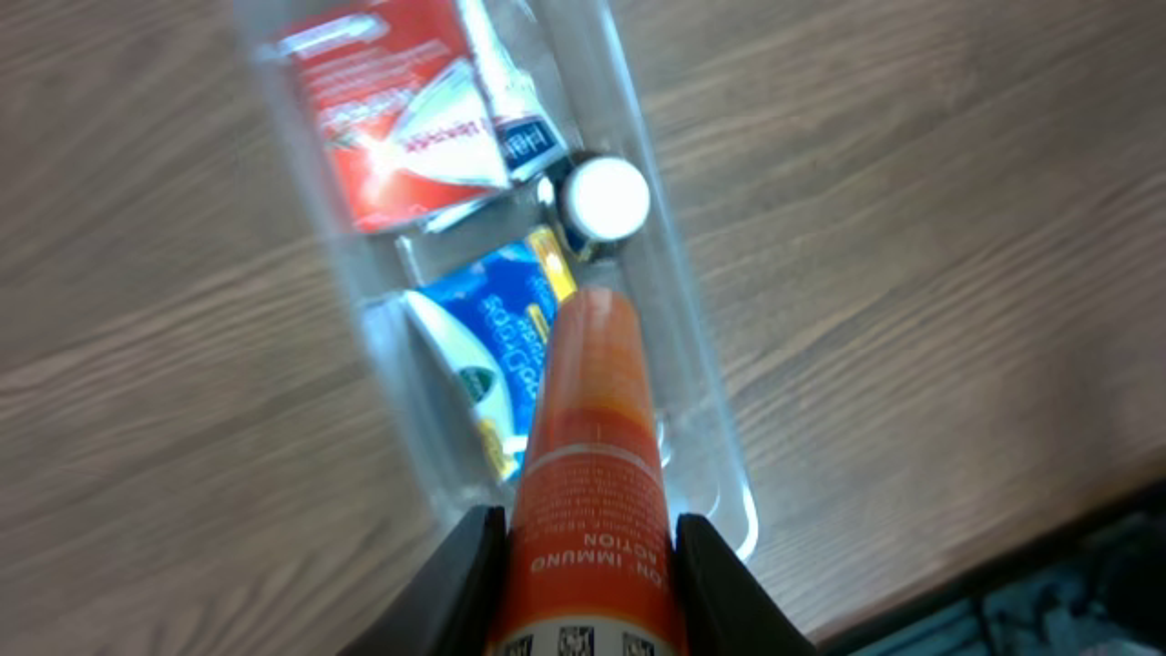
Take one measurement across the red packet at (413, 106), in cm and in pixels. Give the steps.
True size ≈ 6.7 cm
Edge pixels: (323, 138), (476, 84)
Size in pixels = √((476 − 323)² + (138 − 84)²) = 162 px
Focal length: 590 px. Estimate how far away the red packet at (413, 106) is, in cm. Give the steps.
Distance from the camera = focal length × true size / size in pixels = 590 × 6.7 / 162 = 24.4 cm
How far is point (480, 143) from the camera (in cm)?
24.7
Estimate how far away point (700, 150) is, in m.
0.334
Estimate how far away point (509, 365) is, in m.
0.304
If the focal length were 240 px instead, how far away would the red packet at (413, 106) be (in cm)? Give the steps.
Distance from the camera = focal length × true size / size in pixels = 240 × 6.7 / 162 = 9.9 cm
